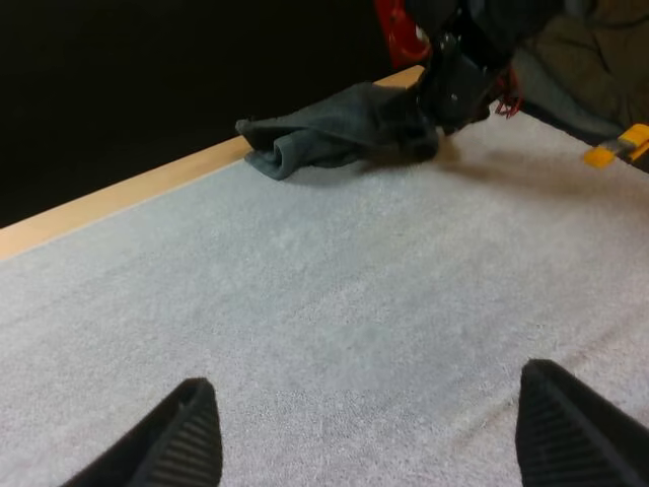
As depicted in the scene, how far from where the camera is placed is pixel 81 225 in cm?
64.9

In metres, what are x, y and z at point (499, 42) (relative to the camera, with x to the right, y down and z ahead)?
(0.133, -0.180, 0.528)

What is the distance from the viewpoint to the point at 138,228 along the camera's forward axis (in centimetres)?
64.5

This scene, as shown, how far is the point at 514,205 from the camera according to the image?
0.674 metres

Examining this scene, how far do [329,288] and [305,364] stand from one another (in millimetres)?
90

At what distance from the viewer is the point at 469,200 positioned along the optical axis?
0.680 meters

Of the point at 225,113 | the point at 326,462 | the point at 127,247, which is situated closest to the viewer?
the point at 326,462

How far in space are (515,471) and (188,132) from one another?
566 mm

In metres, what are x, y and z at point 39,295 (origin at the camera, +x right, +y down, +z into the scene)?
(-0.280, 0.039, 0.575)

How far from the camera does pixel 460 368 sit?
0.511 m

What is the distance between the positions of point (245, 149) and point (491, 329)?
0.376m

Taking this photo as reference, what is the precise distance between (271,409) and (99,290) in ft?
0.702

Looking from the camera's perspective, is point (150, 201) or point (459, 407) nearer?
point (459, 407)

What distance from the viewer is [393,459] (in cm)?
45.2

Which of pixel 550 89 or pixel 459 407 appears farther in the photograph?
pixel 550 89

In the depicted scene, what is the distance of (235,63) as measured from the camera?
32.41 inches

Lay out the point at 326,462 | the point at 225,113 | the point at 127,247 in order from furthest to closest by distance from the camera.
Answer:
the point at 225,113 → the point at 127,247 → the point at 326,462

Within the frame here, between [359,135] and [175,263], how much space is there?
0.257 metres

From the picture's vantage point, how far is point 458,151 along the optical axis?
752 millimetres

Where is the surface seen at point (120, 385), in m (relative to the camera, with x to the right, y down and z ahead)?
(-0.179, 0.106, 0.501)

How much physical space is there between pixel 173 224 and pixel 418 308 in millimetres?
273

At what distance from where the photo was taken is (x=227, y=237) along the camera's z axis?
24.93 inches

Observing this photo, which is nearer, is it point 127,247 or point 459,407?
point 459,407
